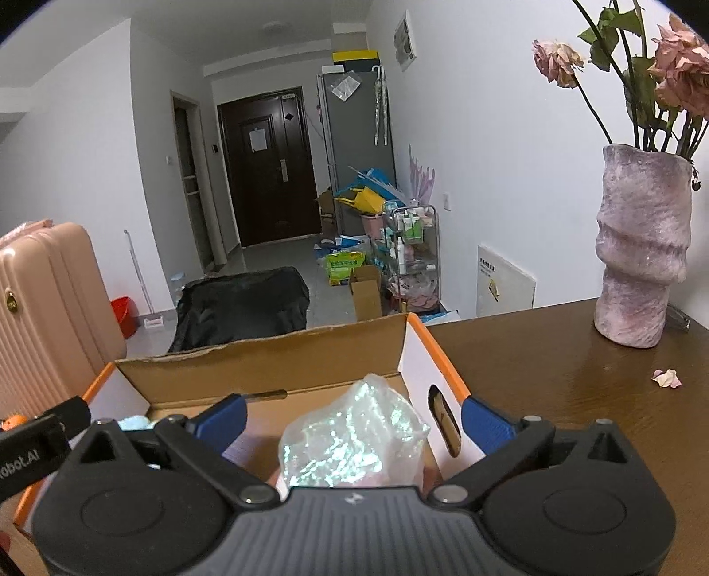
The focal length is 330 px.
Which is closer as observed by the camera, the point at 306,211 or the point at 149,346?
the point at 149,346

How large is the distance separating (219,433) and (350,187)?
258.8cm

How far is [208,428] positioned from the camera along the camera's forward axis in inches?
3.66

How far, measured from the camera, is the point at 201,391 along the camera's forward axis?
320 mm

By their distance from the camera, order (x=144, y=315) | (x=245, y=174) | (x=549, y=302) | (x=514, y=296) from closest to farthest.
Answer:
(x=549, y=302) → (x=514, y=296) → (x=144, y=315) → (x=245, y=174)

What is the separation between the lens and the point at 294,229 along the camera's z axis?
450.8cm

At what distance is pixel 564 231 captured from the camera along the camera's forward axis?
72.1cm

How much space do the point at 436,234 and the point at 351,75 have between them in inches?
65.15

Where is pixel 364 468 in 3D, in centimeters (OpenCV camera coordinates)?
(0.3, 4.7, 9.7)

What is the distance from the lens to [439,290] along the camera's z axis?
1.957 metres

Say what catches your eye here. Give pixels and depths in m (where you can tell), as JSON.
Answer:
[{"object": "iridescent plastic-wrapped soft bag", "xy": [355, 439], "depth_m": 0.106}, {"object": "box", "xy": [439, 355], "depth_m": 0.242}, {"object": "fallen petal", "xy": [667, 378]}]

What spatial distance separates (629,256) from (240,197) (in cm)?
465.0

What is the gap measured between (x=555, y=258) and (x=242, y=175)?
429.1 centimetres

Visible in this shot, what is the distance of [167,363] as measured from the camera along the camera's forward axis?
11.85 inches

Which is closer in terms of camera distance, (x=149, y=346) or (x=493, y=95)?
(x=493, y=95)

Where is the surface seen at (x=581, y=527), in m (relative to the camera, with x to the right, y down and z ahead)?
(0.039, 0.036, 0.039)

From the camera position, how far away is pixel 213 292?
1.108 m

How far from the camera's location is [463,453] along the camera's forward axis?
19.0cm
